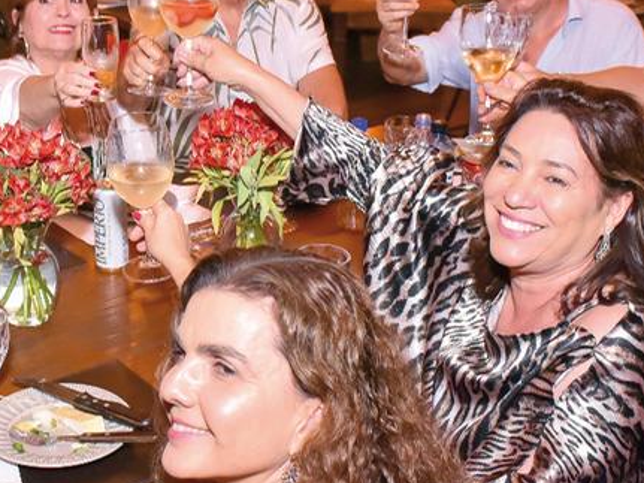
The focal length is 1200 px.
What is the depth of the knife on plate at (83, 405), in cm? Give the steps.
Edges: (25, 381), (153, 432)
True size ~ 25.3 cm
Size in pixels = sqrt((153 - 25)**2 + (432 - 381)**2) = 138 px
Distance = focal length * true size / size in pixels = 1200 * 25.3 / 138 = 220.0 cm
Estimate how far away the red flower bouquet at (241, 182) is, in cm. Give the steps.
Edges: (241, 100), (241, 247)
True size ~ 32.7 cm
Size in pixels = 247 - 100 = 147 px
Distance = focal length * true size / size in pixels = 1200 * 32.7 / 147 = 266.9 cm
